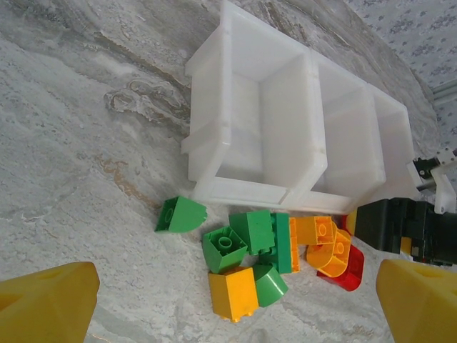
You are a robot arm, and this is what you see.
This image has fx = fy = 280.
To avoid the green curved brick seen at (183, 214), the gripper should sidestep right.
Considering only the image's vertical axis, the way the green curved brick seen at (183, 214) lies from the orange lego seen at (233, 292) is up.
